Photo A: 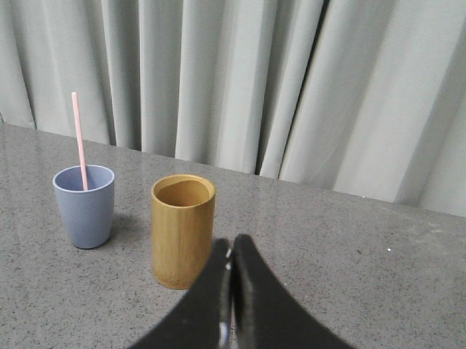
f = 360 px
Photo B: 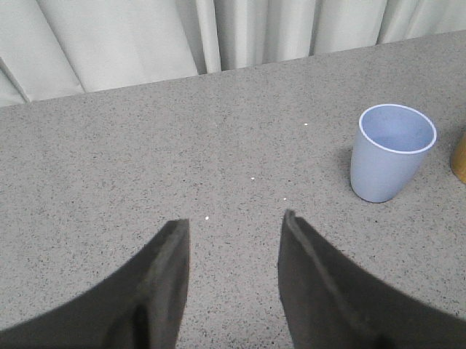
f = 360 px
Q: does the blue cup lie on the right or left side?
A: right
